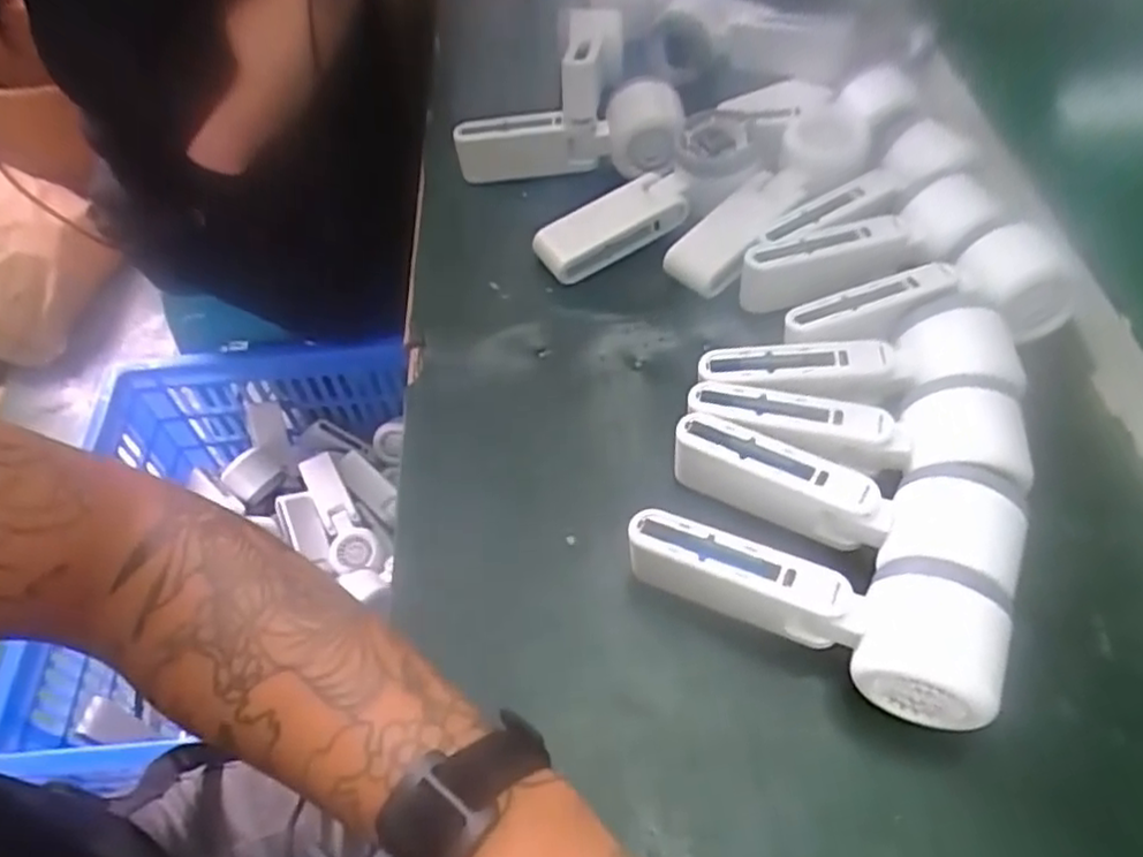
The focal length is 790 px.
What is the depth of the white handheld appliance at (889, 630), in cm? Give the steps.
Opposite edges: (632, 567), (1007, 663)
Physical size ≈ 17.5 cm
Size in the image = sqrt((1007 - 632)^2 + (663 - 567)^2) = 387 px
Distance from the camera = focal length * physical size / size in the image = 790 * 17.5 / 387 = 35.7 cm
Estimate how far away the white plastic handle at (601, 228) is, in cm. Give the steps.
Opposite edges: (540, 261), (687, 182)
Physical size ≈ 10.8 cm
Size in the image = sqrt((687 - 540)^2 + (261 - 182)^2) = 167 px
Distance from the camera = focal length * physical size / size in the image = 790 * 10.8 / 167 = 51.1 cm
